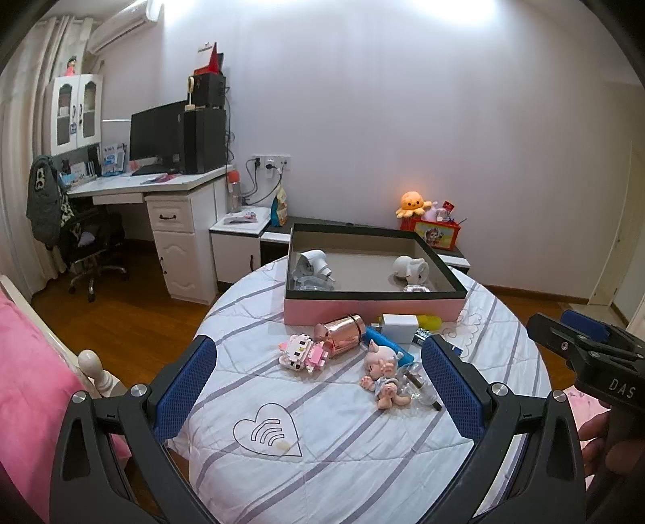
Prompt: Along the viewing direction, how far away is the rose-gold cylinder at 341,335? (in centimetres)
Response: 28.4cm

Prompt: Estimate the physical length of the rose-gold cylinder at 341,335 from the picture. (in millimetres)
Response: 57mm

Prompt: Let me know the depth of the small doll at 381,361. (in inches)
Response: 10.0in

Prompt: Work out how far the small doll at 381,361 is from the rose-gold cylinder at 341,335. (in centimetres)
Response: 5.7cm

